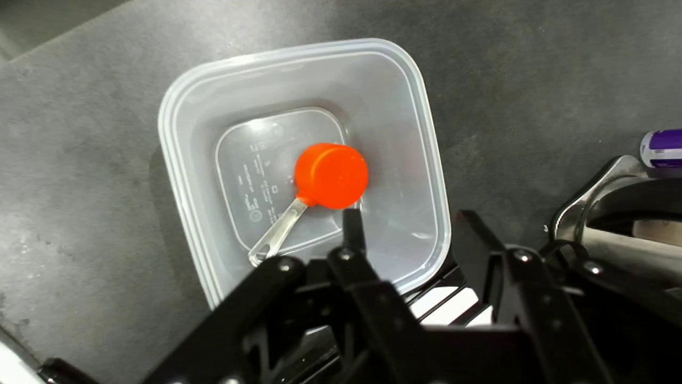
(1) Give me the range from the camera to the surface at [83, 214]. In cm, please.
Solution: ~28 cm
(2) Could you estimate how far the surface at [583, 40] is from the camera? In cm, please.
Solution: ~44 cm
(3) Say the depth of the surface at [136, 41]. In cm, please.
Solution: ~28 cm
